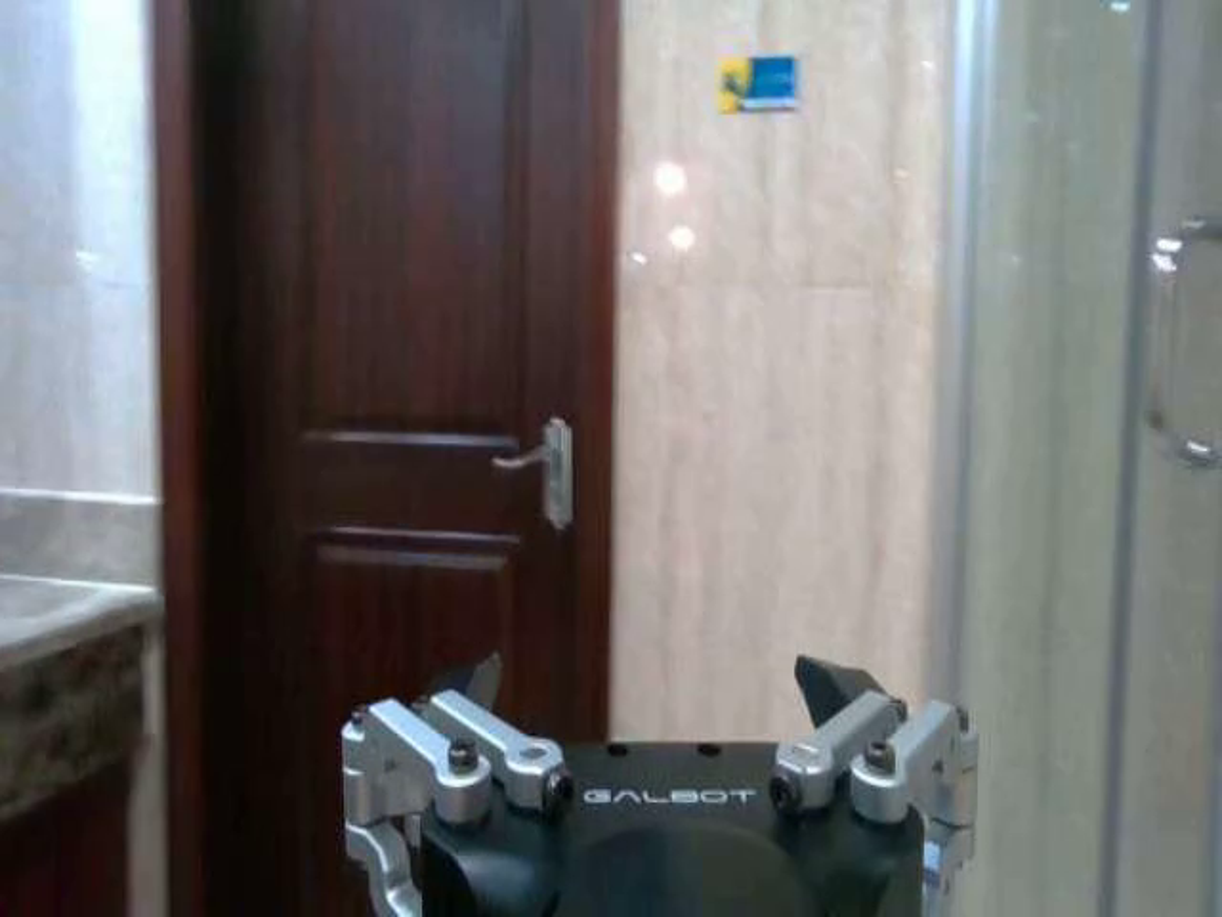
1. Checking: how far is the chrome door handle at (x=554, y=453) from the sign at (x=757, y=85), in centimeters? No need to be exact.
57
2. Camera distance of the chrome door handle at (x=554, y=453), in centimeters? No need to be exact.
112
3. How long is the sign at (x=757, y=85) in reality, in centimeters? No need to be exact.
12
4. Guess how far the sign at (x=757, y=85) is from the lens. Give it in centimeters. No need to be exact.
99
